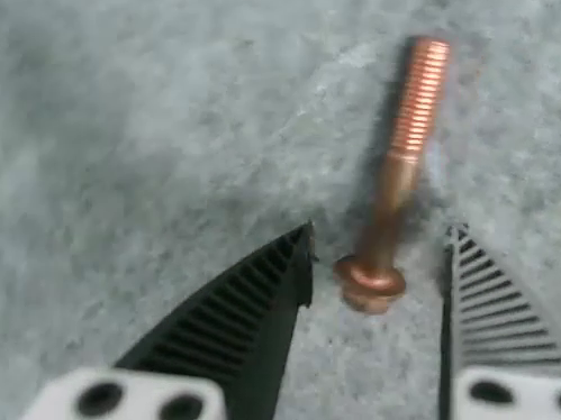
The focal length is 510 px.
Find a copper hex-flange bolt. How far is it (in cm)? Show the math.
Position in the image: (371, 280)
Edges: (363, 311), (415, 41)
Size in pixels = √((415 − 363)² + (311 − 41)²) = 275 px
True size ≈ 7.8 cm
Distance = focal length × true size / size in pixels = 510 × 7.8 / 275 = 14.5 cm
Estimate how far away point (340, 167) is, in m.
0.14
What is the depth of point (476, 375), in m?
0.07
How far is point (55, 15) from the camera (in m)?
0.14
